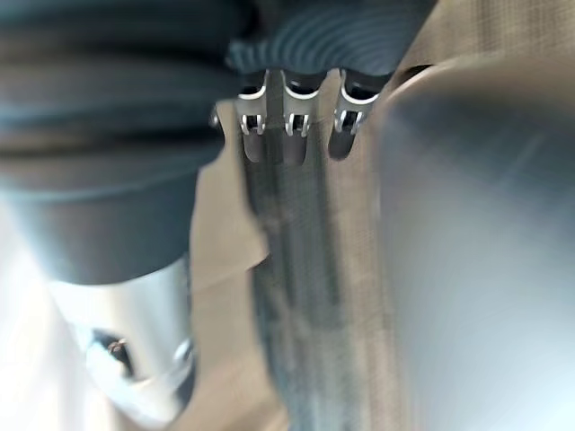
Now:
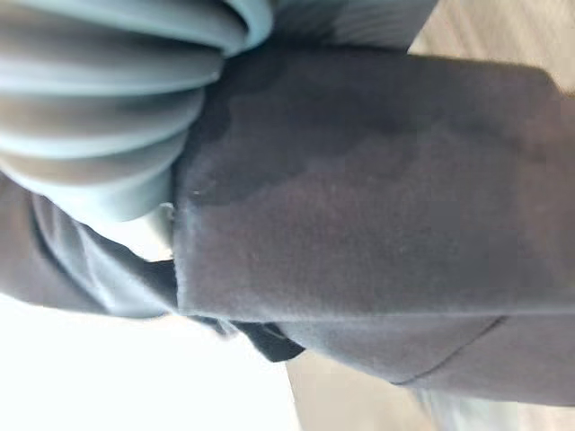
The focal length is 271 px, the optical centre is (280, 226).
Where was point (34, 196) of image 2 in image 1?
out of view
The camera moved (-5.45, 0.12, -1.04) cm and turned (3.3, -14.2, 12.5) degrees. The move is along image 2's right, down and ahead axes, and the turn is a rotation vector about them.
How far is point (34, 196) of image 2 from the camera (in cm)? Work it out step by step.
Match in image 1: out of view, so can't triangulate
Depth ≈ 9.7 cm
